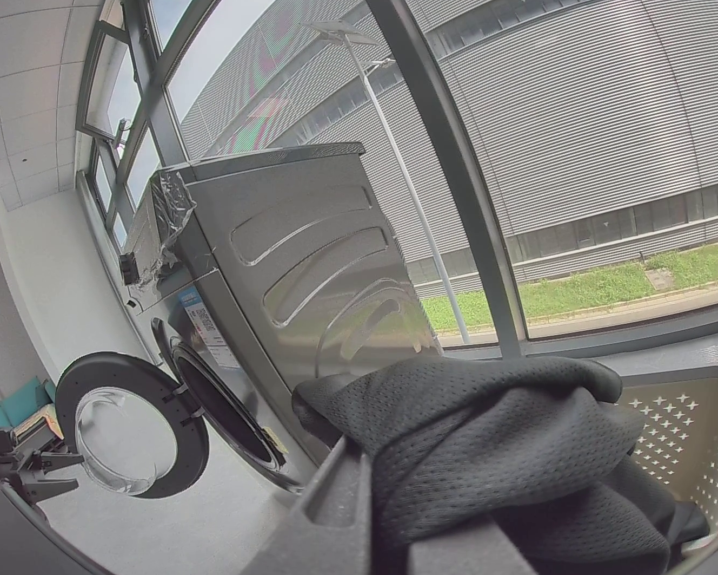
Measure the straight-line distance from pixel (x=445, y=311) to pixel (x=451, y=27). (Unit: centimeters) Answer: 94.7 centimetres.
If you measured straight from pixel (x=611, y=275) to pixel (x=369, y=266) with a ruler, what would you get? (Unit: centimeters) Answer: 78.7 centimetres.
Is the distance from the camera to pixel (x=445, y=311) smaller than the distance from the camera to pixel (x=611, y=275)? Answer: No.
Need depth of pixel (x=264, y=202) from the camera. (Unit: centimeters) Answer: 33.6 centimetres.
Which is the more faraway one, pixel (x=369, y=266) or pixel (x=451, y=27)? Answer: Pixel (x=451, y=27).
